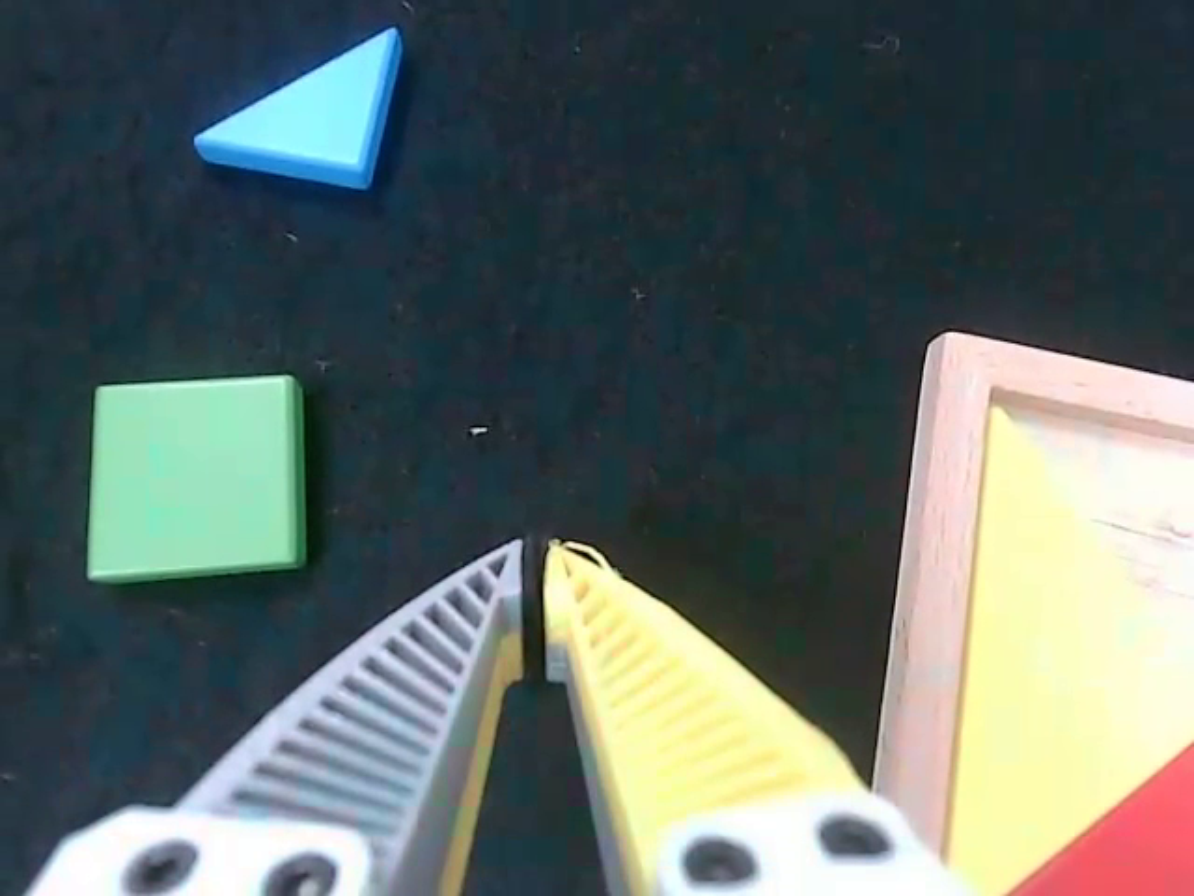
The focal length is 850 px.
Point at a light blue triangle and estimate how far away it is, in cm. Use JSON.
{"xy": [308, 122], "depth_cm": 17.2}
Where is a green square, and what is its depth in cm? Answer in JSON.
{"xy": [196, 476], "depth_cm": 15.2}
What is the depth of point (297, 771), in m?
0.084
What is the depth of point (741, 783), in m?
0.084
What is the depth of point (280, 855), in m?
0.069
